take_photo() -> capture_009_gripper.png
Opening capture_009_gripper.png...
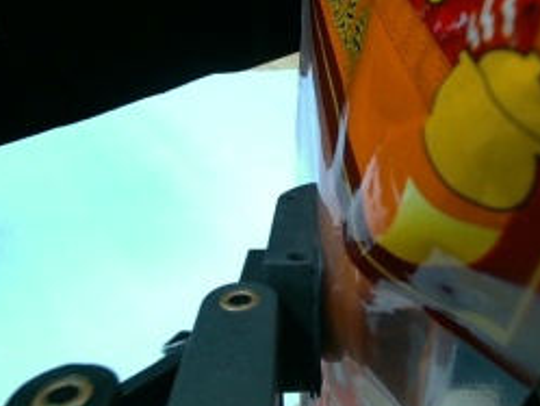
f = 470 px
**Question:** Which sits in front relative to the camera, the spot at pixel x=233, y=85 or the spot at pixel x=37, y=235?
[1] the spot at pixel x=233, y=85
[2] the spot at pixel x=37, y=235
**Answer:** 2

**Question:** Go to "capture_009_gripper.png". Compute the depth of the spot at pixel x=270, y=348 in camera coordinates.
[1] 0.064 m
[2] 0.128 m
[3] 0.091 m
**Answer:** 1

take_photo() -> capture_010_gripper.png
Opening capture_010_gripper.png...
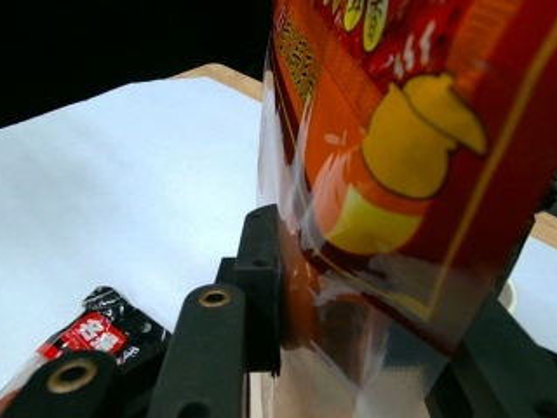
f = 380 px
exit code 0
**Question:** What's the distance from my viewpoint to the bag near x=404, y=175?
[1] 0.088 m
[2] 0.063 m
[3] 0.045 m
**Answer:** 3

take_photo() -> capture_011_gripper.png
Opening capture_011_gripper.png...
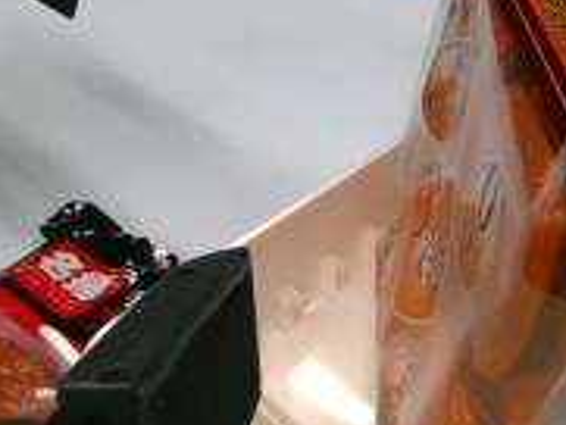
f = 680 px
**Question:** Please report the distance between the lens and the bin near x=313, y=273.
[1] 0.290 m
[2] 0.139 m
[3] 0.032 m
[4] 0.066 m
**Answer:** 1

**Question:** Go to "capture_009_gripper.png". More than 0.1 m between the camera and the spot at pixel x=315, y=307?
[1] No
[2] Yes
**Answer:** 1

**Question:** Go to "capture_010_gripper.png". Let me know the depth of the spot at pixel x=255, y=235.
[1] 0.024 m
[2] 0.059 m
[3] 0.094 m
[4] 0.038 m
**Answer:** 3

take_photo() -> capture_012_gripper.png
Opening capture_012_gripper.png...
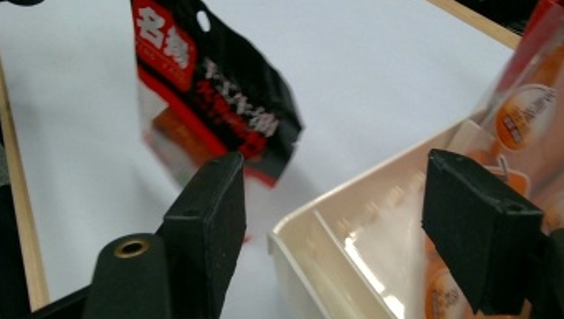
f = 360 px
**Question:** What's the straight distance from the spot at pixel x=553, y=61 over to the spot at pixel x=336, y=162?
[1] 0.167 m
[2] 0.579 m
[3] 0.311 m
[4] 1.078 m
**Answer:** 1

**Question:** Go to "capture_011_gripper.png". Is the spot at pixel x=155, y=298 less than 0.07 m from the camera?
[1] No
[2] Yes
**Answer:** 1

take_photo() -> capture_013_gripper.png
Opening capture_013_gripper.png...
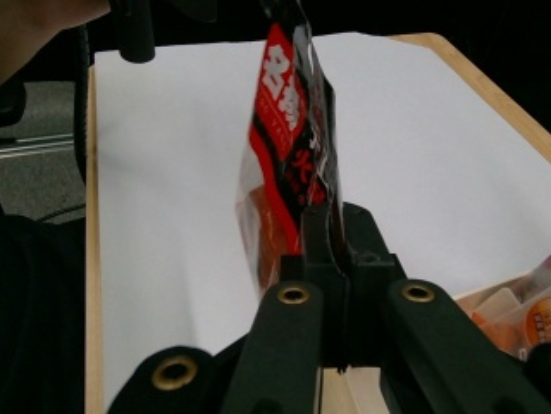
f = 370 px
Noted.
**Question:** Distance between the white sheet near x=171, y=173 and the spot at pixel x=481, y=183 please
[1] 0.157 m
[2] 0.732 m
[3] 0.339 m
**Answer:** 3

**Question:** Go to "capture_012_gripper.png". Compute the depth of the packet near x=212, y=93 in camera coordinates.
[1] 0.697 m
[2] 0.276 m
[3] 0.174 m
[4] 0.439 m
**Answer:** 3

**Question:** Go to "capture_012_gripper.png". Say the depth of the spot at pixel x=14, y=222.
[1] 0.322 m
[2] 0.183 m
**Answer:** 1

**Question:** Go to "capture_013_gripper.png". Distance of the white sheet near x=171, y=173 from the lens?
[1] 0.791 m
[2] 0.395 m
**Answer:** 2

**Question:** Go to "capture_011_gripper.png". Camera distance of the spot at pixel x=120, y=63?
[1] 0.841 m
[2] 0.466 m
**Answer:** 2

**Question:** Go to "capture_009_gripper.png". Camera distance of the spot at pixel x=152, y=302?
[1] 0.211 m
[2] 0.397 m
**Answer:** 2

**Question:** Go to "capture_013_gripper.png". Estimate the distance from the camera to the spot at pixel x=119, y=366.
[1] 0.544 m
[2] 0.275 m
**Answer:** 2

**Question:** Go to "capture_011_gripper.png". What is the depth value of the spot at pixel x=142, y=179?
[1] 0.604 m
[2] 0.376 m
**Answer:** 2

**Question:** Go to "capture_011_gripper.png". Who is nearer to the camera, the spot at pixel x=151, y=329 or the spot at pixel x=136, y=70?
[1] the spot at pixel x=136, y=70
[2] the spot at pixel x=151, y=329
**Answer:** 2

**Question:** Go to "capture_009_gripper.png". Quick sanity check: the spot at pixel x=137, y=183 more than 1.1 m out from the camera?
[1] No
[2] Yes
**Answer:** 1

